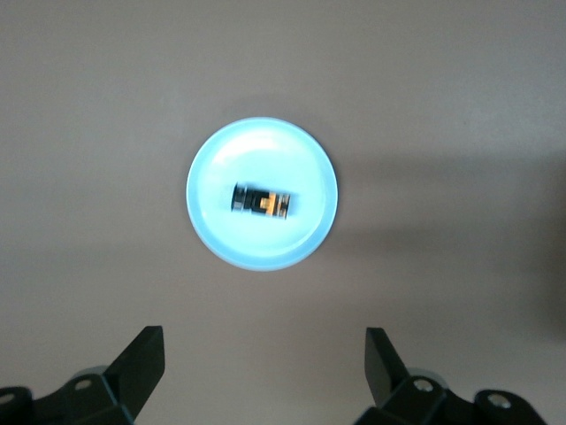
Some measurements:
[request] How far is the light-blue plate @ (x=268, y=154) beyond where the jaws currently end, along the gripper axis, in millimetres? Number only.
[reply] 267
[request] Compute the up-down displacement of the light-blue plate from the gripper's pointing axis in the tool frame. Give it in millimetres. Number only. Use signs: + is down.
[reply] -115
